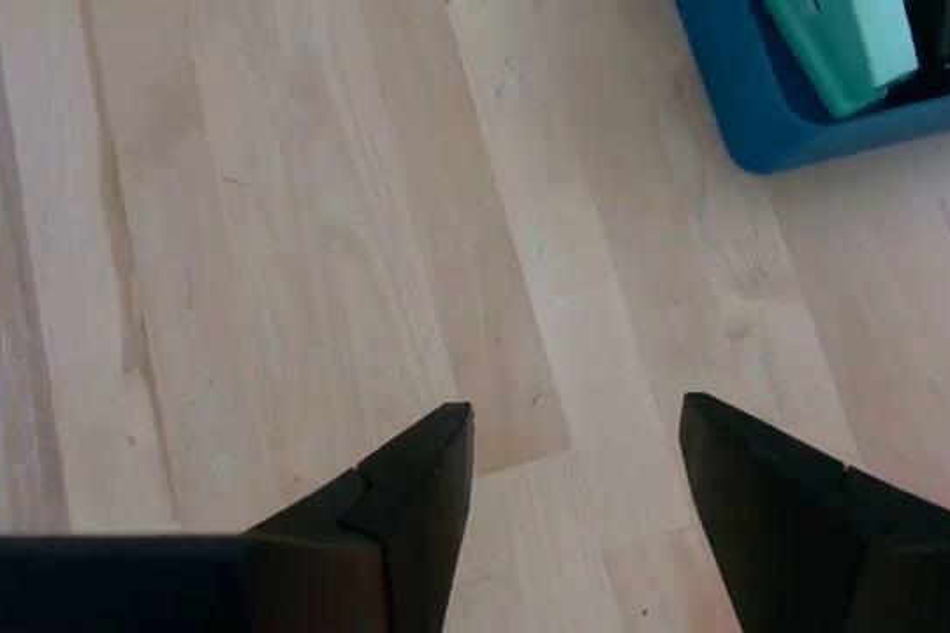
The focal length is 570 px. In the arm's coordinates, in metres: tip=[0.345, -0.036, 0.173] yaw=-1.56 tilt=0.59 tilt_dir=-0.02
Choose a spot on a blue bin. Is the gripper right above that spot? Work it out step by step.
Blue bin: at (783, 134)
Spot straight below the gripper: (534, 436)
Error right in the picture ≈ 0.113 m
Error up in the picture ≈ 0.136 m
Picture right, in the arm's axes = (cos(yaw), sin(yaw)) = (cos(-1.56), sin(-1.56)) = (0.011, -1.000)
Picture up, in the arm's axes = (-sin(yaw), cos(yaw)) = (1.000, 0.011)
Move = error right × picture right + error up × picture up = 0.113 × (0.011, -1.000) + 0.136 × (1.000, 0.011) = (0.137, -0.112) m
Target = tip + move = (0.345, -0.036) + (0.137, -0.112) = (0.482, -0.148) m
Length of the move = √(0.137² + (-0.112)²) = 0.177 m
Lined up (within 0.02 m)? 0.177 ≥ 0.02, so no
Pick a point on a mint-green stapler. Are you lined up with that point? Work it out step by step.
Mint-green stapler: at (848, 37)
Spot straight below the gripper: (534, 436)
Error right in the picture ≈ 0.161 m
Error up in the picture ≈ 0.200 m
Picture right, in the arm's axes = (cos(yaw), sin(yaw)) = (cos(-1.56), sin(-1.56)) = (0.011, -1.000)
Picture up, in the arm's axes = (-sin(yaw), cos(yaw)) = (1.000, 0.011)
Move = error right × picture right + error up × picture up = 0.161 × (0.011, -1.000) + 0.200 × (1.000, 0.011) = (0.202, -0.159) m
Target = tip + move = (0.345, -0.036) + (0.202, -0.159) = (0.547, -0.195) m
Length of the move = √(0.202² + (-0.159)²) = 0.257 m
Lined up (within 0.02 m)? 0.257 ≥ 0.02, so no
